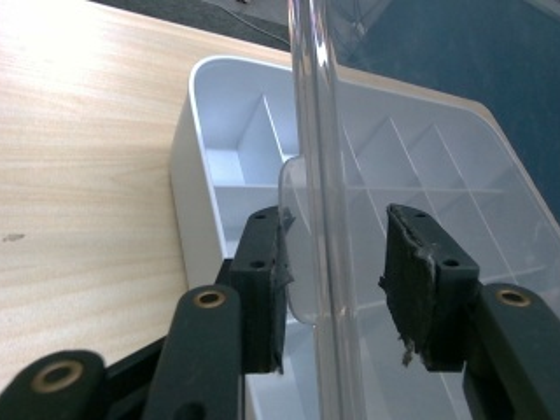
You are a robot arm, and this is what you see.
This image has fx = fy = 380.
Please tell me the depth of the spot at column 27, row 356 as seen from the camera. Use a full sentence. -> Relative to the camera, the spot at column 27, row 356 sits at a depth of 18.5 cm.
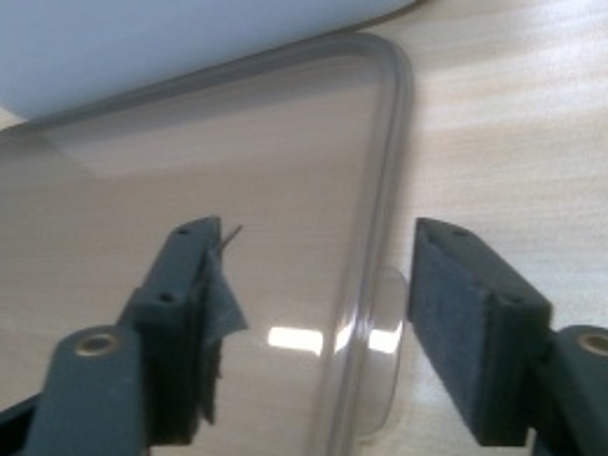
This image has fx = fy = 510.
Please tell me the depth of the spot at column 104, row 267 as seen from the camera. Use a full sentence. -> Relative to the camera, the spot at column 104, row 267 sits at a depth of 21.3 cm.
